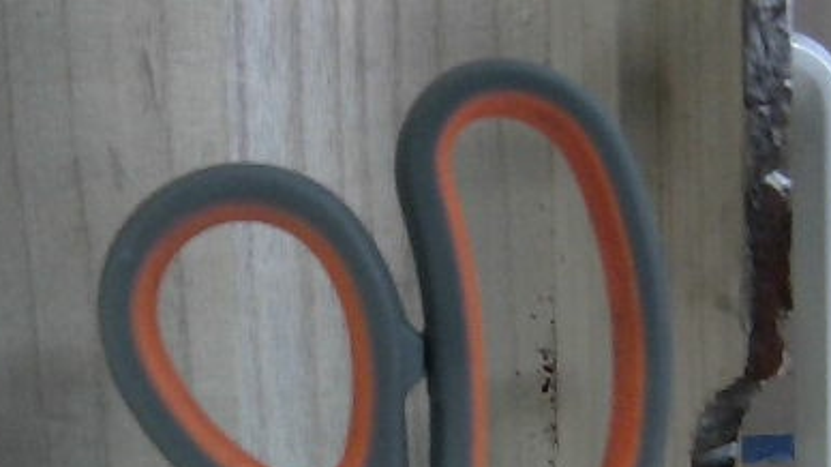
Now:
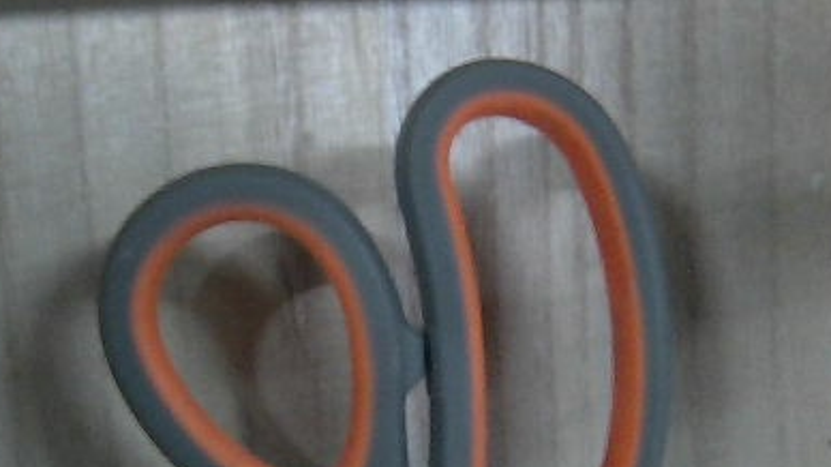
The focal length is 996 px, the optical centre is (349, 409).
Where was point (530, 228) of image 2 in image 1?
[325, 38]
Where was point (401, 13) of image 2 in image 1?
out of view
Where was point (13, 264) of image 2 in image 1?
out of view
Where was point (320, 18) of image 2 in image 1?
out of view
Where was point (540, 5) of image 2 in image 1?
out of view
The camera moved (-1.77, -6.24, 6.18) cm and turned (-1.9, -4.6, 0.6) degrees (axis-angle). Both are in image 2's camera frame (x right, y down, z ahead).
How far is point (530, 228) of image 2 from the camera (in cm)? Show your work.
Match in image 1: (325, 38)
Lens distortion: small
Corrected for the turn = (325, 38) rotated by (1.9, 4.6, -0.6) degrees = (401, -1)
Disparity in y = -1 − 228 = -229 px
Pixels from centre = -1 − 409 = -410 px
Depth = (focal length × move down − pixels from centre × move ahead) ÷ disparity = (996 × (-6.24) − (-410) × 6.18) ÷ (-229) = (-6215.04 − (-2533.8)) ÷ (-229) = -3681.24 ÷ (-229) = 16.1 cm
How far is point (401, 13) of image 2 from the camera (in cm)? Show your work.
Match in image 1: out of view, so can't triangulate
Estimated depth ≈ 15.5 cm
